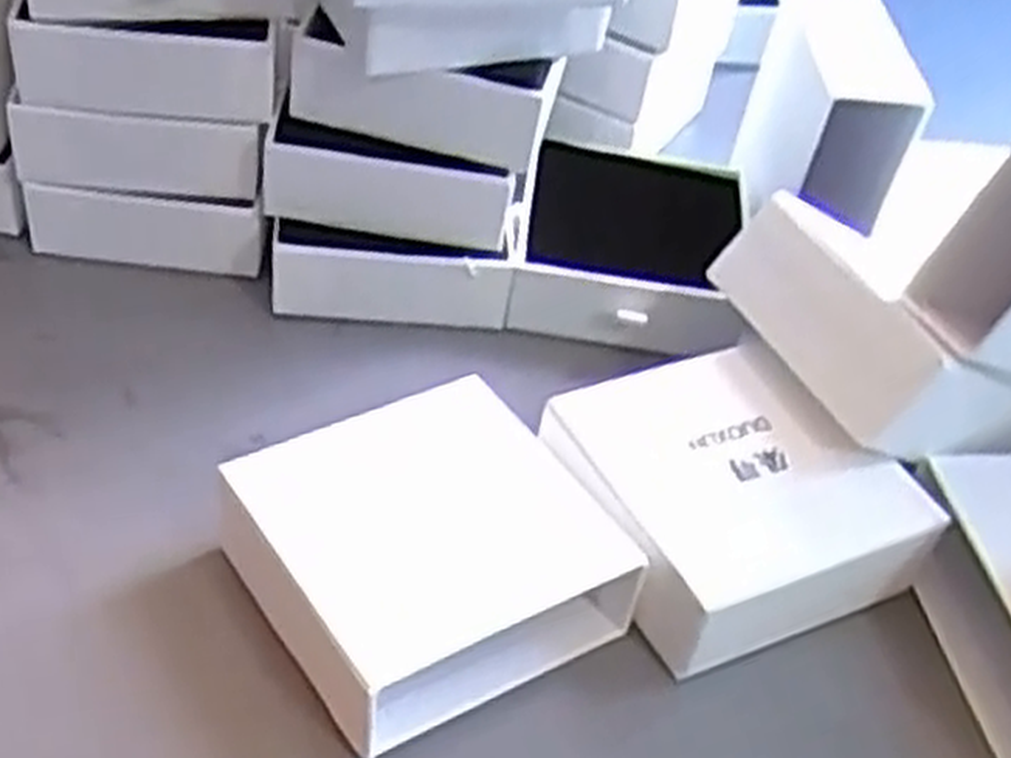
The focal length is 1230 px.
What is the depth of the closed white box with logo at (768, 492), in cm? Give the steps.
Edge pixels: (674, 362), (811, 629)
Actual size ≈ 9.5 cm
Size in the image = √((811 - 674)² + (629 - 362)²) = 300 px
Depth = focal length · actual size / size in the image = 1230 · 9.5 / 300 = 39.0 cm
